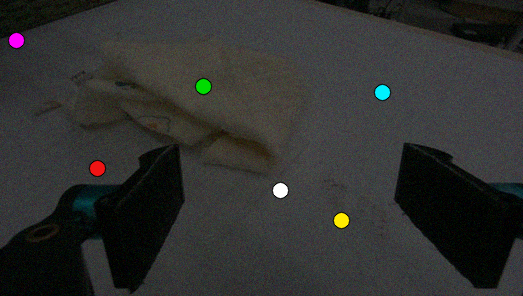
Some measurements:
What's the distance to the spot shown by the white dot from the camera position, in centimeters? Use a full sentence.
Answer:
From the viewpoint of this photo, the spot shown by the white dot is 18.3 cm away.
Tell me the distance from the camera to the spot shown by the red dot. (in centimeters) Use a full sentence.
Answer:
Along the camera's viewing axis, the spot shown by the red dot is 19.4 cm out.
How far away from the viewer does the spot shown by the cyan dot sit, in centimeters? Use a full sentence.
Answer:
From the viewpoint of this photo, the spot shown by the cyan dot is 26.0 cm away.
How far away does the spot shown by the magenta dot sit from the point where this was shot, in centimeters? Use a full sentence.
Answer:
The distance between the lens and the spot shown by the magenta dot is 32.8 cm.
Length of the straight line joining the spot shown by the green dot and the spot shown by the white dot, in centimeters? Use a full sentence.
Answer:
The estimated distance from the spot shown by the white dot to the spot shown by the green dot is 9.2 cm.
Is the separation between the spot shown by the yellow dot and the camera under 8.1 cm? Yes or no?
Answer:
No
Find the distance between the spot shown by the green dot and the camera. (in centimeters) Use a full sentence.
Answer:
The depth at the spot shown by the green dot is 19.4 cm.
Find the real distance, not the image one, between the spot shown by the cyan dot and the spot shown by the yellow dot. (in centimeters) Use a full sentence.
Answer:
Measured point to point, the spot shown by the cyan dot and the spot shown by the yellow dot are 15.1 cm apart.
